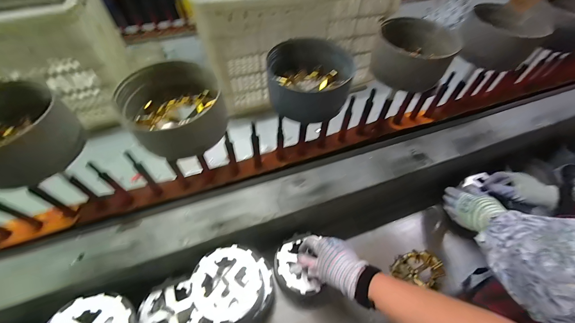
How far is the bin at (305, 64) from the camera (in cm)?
40.0
